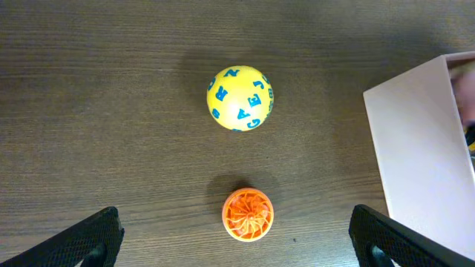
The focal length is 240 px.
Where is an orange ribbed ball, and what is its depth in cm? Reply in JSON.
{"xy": [248, 214], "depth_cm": 23.5}
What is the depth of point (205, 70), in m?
0.281
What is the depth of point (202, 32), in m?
0.288
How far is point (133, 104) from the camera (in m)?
0.265
